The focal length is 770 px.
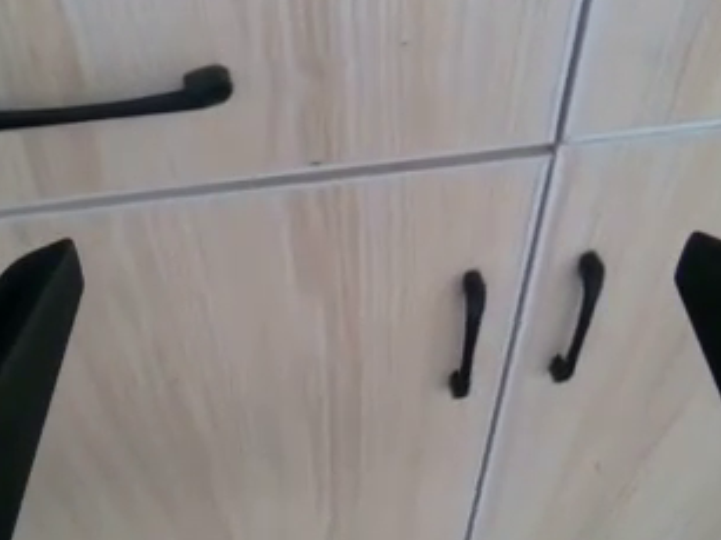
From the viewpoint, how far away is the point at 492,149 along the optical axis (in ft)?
1.449

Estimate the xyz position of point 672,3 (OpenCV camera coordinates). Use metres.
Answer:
(0.155, -0.133, 0.394)

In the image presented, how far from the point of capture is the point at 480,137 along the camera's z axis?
1.421 feet

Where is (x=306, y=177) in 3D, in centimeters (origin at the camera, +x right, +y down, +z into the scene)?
(-3.0, -5.1, 42.7)

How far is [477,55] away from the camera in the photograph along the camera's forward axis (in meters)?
0.388

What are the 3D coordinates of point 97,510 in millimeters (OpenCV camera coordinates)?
(-252, 231, 720)

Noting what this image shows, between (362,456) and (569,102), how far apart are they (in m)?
0.414

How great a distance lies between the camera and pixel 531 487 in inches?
33.89

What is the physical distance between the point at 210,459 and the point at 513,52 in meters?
0.446

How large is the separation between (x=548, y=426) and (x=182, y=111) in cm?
52.1

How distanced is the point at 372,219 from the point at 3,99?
0.694 ft

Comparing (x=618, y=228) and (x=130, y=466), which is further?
(x=130, y=466)

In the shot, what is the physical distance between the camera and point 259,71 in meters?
0.368

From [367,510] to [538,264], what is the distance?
414 mm

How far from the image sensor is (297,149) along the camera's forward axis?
0.409 metres

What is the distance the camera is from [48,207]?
0.406m

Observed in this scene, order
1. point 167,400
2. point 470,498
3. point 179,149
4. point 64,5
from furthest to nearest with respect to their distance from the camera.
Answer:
point 470,498 → point 167,400 → point 179,149 → point 64,5

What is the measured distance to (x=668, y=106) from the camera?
449 mm

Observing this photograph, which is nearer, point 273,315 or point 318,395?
point 273,315

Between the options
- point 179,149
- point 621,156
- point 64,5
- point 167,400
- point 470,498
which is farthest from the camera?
point 470,498

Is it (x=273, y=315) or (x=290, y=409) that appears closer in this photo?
(x=273, y=315)

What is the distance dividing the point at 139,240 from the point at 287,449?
31.3 centimetres

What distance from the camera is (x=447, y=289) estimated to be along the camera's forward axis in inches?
21.11
